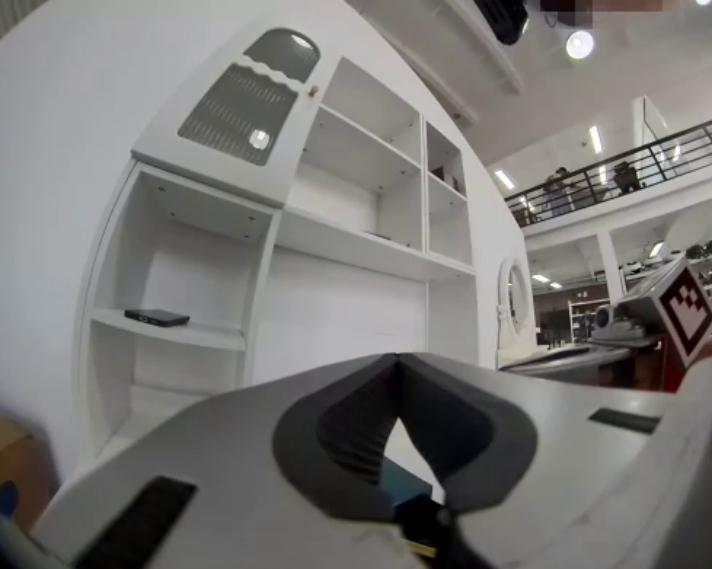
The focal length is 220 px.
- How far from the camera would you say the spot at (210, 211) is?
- Approximately 39.3 centimetres.
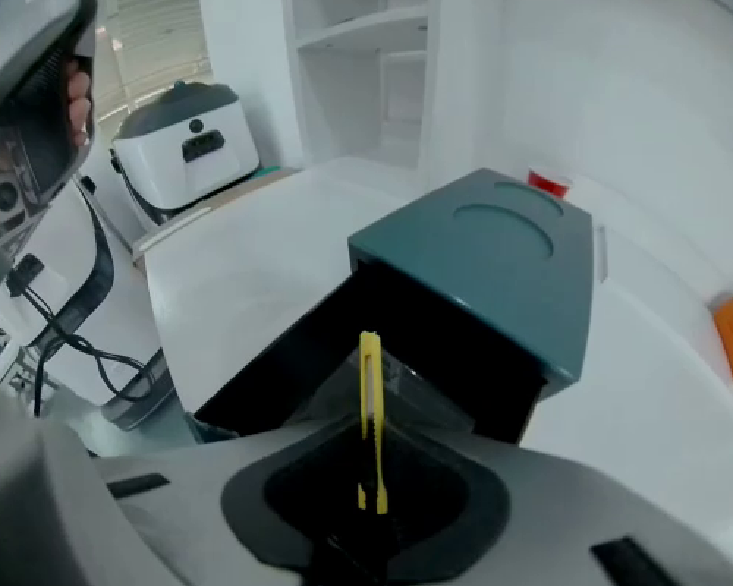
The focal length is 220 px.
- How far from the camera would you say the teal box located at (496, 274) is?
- Approximately 11.5 centimetres.
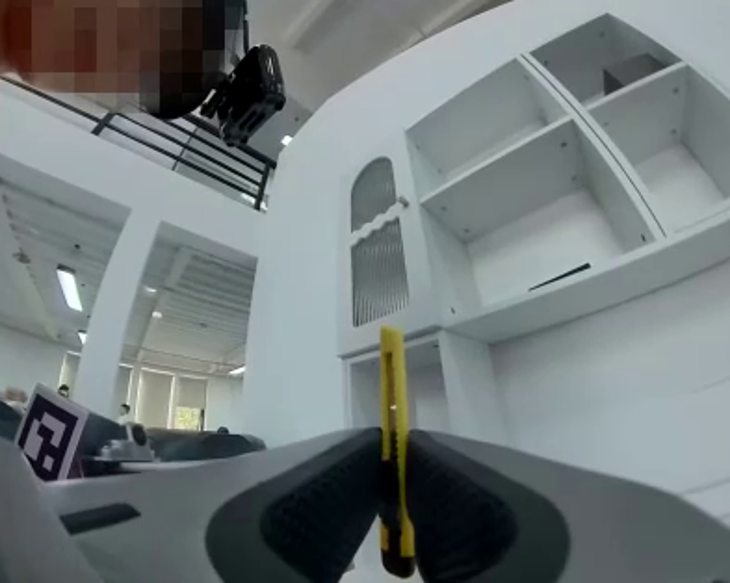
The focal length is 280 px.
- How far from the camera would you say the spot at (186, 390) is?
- Approximately 592.2 centimetres.
